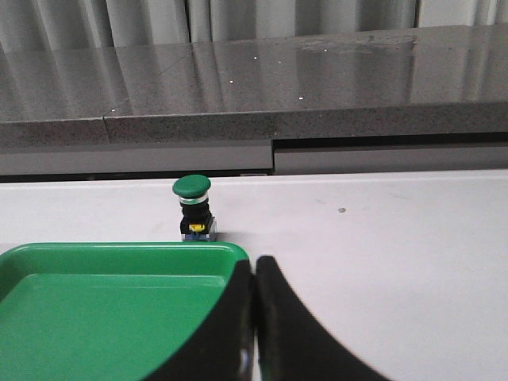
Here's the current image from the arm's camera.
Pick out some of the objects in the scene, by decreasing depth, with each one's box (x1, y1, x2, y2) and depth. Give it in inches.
black and green bottle: [172, 175, 217, 241], 15.5 in
green plastic tray: [0, 243, 247, 381], 13.9 in

